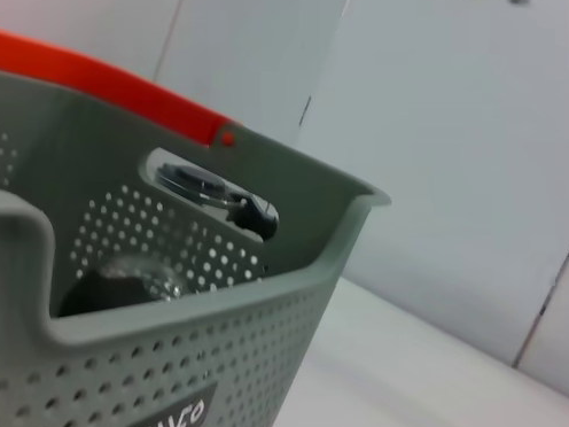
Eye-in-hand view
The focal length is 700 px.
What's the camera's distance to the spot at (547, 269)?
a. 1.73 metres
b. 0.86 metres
b. 0.86 metres
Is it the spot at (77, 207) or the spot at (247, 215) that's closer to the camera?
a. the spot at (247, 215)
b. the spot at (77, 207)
b. the spot at (77, 207)
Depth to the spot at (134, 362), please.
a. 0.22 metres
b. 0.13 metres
a. 0.22 metres
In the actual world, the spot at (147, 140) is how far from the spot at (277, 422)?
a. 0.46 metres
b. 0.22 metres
b. 0.22 metres
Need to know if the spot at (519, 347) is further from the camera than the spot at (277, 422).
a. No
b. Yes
b. Yes
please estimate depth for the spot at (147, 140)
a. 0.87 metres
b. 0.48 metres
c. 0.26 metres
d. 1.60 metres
b. 0.48 metres
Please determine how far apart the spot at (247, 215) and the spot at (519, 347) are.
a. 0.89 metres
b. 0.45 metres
b. 0.45 metres
